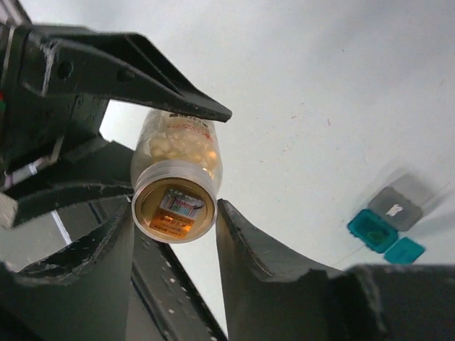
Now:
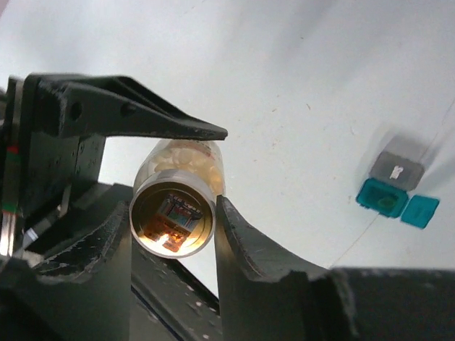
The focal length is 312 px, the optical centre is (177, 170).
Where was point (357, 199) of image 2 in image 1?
[349, 225]
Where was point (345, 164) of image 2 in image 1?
[347, 189]
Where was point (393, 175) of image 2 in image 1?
[390, 212]
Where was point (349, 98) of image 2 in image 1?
[371, 124]
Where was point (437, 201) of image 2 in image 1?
[423, 249]
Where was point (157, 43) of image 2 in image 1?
[196, 19]
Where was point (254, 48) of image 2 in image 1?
[291, 49]
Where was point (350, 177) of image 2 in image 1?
[348, 202]
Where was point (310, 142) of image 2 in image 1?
[320, 158]
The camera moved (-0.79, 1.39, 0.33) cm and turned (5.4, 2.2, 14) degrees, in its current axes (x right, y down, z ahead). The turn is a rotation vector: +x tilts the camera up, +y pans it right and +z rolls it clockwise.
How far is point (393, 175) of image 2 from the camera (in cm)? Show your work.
In image 1: (390, 212)
Lens distortion: small
Corrected for the turn = (390, 212) rotated by (-5.4, -2.2, -14) degrees = (382, 190)
Shift in y = 190 - 175 = 15 px
Pixels from centre = 190 - 170 = 20 px
Depth = (focal length * move down - pixels from centre * move ahead) / shift = (312 * 1.39 - 20 * 0.33) / 15 = (433.68 - 6.6) / 15 = 427.08 / 15 = 28.5 cm
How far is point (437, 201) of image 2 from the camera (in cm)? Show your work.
In image 1: (423, 249)
Lens distortion: small
Corrected for the turn = (423, 249) rotated by (-5.4, -2.2, -14) degrees = (424, 217)
Shift in y = 217 - 201 = 16 px
Pixels from centre = 217 - 170 = 47 px
Depth = (focal length * move down - pixels from centre * move ahead) / shift = (312 * 1.39 - 47 * 0.33) / 16 = (433.68 - 15.51) / 16 = 418.17 / 16 = 26.1 cm
